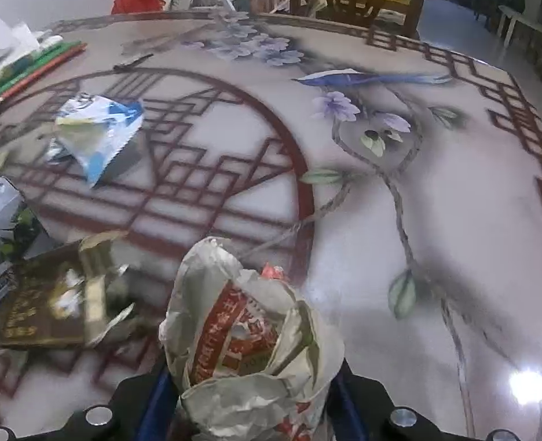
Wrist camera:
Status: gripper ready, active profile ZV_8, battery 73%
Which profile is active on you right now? Profile ZV_8
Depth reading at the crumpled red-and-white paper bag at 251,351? 0.081 m.
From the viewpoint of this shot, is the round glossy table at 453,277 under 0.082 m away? No.
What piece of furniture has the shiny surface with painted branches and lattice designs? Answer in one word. Table
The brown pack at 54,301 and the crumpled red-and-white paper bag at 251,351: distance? 0.119 m.
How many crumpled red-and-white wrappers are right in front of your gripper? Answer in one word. One
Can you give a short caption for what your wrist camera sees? Crumpled wrappers lie on a glossy table decorated with flowers and a brown lattice pattern.
